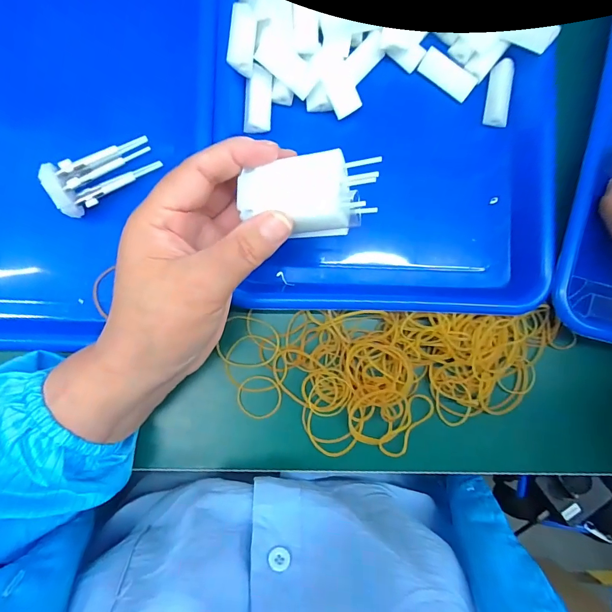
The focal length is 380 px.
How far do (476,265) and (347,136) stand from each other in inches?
5.67

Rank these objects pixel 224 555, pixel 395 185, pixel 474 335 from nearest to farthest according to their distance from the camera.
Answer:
pixel 224 555 < pixel 474 335 < pixel 395 185

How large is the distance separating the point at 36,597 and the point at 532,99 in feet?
1.435

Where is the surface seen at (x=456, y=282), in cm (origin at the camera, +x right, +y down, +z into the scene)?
(11.5, -1.8, 29.2)

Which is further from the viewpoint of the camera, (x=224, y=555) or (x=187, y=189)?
(x=224, y=555)

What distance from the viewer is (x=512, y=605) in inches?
7.69

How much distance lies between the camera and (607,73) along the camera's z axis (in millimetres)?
287

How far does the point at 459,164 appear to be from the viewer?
1.013ft

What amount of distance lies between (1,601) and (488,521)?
0.279m

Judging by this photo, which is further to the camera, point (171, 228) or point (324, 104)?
point (324, 104)

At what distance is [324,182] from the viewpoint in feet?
0.626

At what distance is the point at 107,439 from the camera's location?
0.745ft

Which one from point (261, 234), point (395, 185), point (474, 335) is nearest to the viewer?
point (261, 234)

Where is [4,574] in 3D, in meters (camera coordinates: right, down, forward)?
(-0.150, 0.134, 0.191)

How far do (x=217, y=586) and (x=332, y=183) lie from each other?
214mm

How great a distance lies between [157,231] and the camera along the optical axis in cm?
18.8

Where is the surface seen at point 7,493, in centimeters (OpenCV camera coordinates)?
(-16.6, 10.4, 21.3)

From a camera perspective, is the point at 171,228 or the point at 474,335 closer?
the point at 171,228

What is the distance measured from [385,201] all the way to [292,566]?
10.25 inches

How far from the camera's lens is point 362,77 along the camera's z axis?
0.968 feet

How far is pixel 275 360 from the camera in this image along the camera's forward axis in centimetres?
28.9

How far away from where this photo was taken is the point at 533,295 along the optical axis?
0.279 meters

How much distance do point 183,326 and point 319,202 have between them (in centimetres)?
9.2
